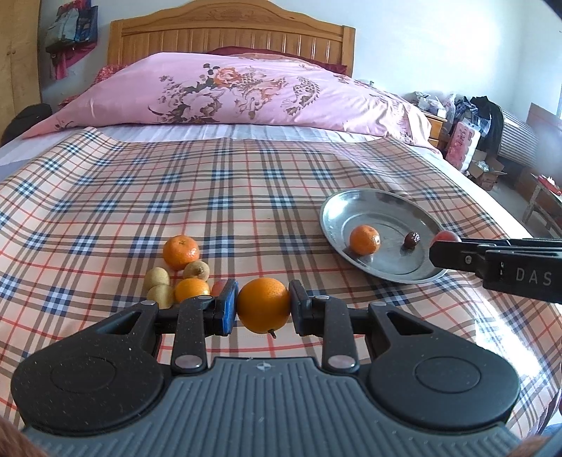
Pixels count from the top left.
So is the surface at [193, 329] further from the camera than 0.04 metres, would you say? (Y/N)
Y.
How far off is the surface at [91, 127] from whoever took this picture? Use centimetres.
59.5 centimetres, roughly.
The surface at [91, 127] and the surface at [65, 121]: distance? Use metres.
I get 0.279 metres.
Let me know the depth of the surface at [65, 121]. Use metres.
It's about 0.696 metres away.
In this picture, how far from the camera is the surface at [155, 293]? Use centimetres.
Roughly 23.5 centimetres from the viewpoint.
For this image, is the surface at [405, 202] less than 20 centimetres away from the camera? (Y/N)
N.
